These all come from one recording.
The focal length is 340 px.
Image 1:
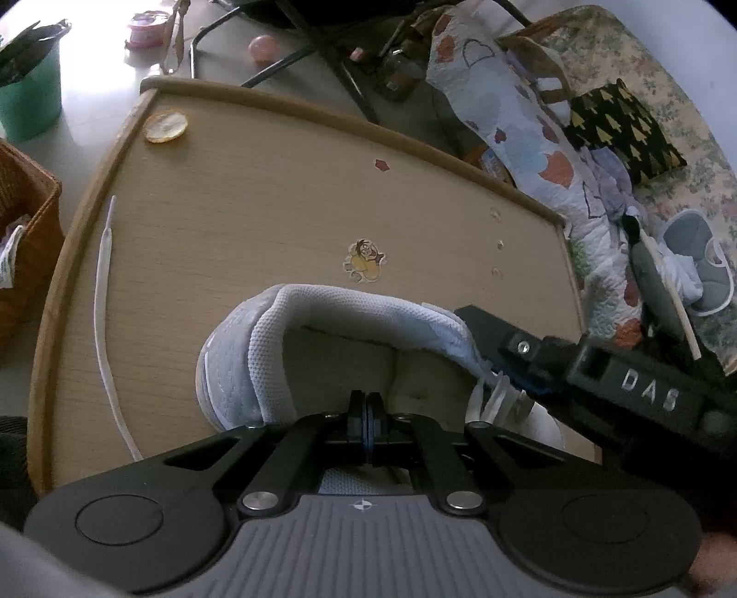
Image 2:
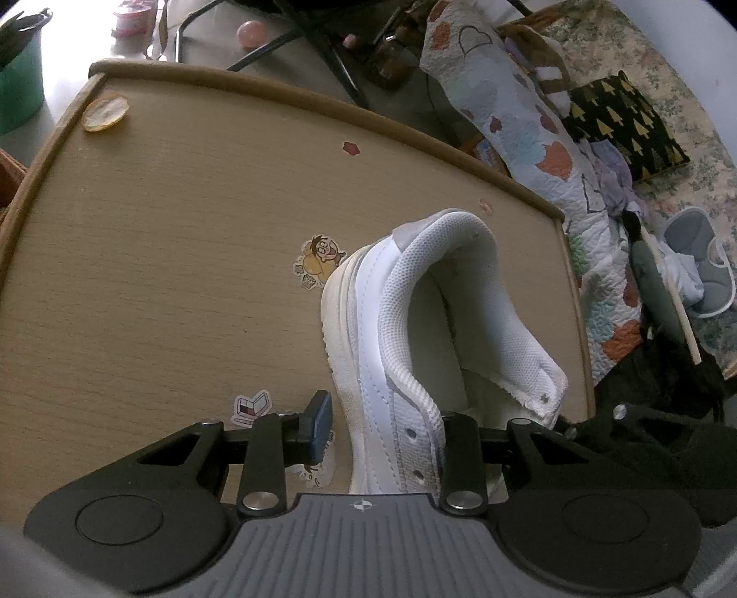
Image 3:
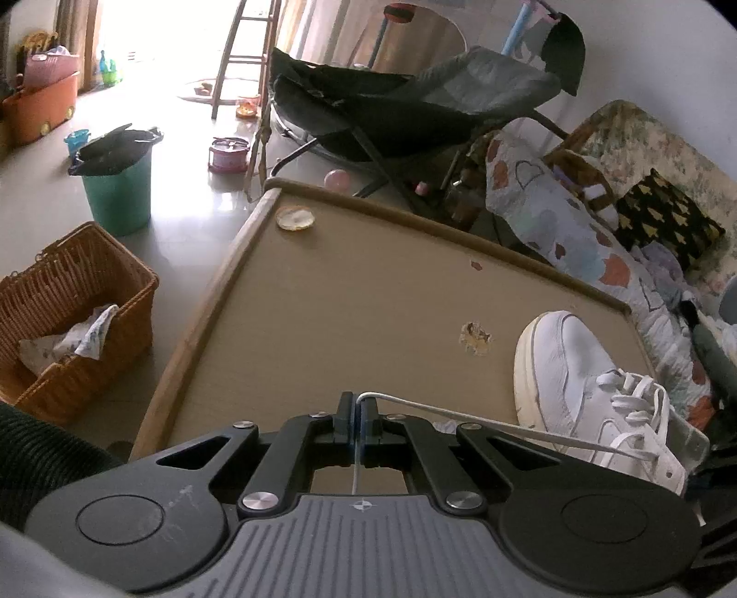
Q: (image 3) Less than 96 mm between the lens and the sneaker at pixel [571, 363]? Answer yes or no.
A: no
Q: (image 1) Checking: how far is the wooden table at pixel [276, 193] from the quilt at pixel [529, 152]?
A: 772 mm
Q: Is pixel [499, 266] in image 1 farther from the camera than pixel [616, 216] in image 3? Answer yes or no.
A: no
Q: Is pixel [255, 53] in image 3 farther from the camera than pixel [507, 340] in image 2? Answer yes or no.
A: yes
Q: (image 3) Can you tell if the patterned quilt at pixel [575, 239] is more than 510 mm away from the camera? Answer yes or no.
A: yes
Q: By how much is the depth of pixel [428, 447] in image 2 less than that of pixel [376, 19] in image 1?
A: 477 mm
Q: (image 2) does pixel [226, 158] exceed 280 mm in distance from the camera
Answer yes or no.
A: no
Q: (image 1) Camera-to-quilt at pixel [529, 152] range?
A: 716 mm
